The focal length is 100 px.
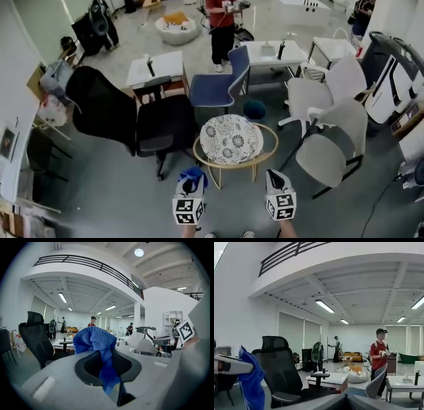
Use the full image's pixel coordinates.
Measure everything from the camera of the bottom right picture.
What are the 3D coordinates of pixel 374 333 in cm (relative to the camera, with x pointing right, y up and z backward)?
(285.9, -31.9, -466.4)

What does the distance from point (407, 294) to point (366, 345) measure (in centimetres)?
322.7

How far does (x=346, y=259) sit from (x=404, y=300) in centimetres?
282.9

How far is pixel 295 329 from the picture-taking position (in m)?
4.788

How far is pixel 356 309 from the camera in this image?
4443 mm

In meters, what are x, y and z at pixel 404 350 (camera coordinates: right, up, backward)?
(4.389, -1.097, -3.823)

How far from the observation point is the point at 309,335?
18.136ft

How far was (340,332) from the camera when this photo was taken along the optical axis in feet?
18.632

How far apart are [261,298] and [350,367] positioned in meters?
4.002

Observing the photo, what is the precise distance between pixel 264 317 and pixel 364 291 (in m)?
3.207

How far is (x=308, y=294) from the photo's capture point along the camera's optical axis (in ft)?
11.201

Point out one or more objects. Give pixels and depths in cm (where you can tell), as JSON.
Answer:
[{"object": "black chair", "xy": [280, 371], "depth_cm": 99.3}, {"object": "cloth", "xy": [252, 381]}]

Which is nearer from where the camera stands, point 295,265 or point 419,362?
point 295,265

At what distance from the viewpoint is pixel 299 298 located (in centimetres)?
374.6

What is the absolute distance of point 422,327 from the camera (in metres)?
3.432

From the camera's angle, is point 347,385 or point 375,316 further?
point 375,316

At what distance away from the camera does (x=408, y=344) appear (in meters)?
3.751
